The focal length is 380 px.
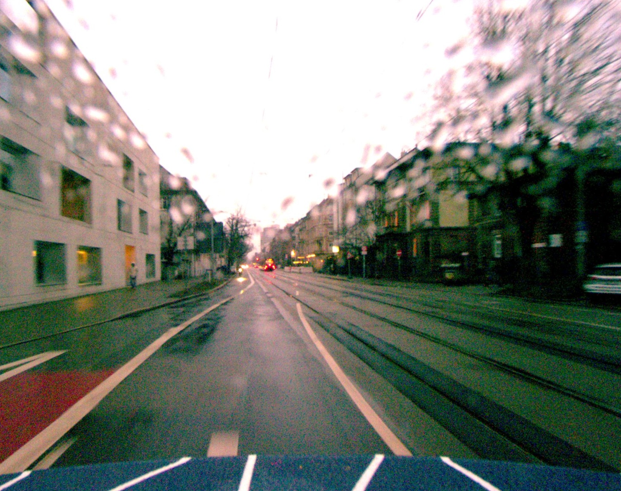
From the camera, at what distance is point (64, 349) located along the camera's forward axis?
24.8 ft

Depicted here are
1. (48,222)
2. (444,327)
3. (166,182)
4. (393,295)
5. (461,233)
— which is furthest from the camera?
(166,182)

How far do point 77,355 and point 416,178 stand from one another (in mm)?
42871

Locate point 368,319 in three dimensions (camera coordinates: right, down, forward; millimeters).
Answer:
(1611, 2180, 11287)

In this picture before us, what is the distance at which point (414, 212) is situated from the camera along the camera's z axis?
41928 mm

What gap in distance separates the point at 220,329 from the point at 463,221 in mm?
36220

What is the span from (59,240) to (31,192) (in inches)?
103

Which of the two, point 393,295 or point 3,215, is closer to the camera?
point 3,215

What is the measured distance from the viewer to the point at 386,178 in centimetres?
5402

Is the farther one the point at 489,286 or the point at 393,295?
the point at 489,286

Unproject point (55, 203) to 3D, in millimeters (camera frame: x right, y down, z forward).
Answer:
(-11620, -1954, 15666)

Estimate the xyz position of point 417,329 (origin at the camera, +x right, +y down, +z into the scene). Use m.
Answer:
(2.53, 2.06, 9.61)

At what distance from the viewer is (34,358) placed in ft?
22.3

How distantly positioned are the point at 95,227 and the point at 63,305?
648 centimetres

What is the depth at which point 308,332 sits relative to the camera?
8.97 m

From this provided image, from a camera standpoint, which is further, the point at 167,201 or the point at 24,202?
the point at 167,201

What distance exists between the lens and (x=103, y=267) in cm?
2090

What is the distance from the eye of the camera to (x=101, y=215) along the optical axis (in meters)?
20.9

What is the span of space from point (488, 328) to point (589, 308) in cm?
756

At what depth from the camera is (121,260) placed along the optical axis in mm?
23999

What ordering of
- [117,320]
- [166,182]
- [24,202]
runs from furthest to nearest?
[166,182]
[24,202]
[117,320]

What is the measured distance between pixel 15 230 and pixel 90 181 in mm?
7583

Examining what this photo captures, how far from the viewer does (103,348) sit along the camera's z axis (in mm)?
7521
